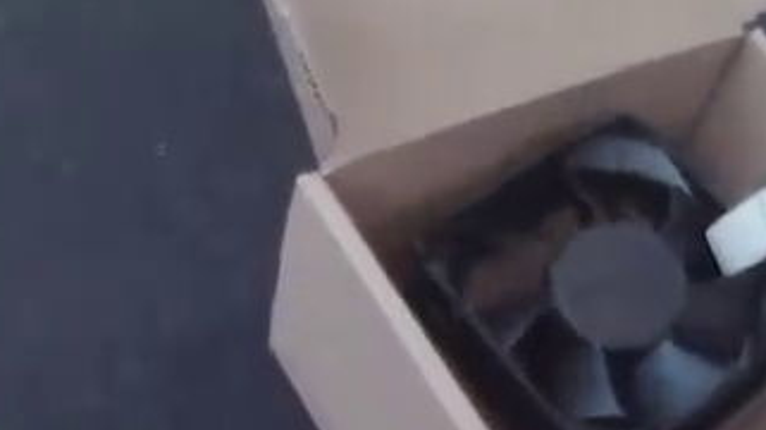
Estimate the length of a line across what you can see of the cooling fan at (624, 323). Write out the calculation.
Actual span ≈ 9.9 cm
Endpoints: (509, 181), (709, 428)
Span in the image = √((709 - 509)² + (428 - 181)²) = 318 px
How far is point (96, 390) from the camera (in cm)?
40.9
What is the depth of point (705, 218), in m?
0.377
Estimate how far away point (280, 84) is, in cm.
48.2
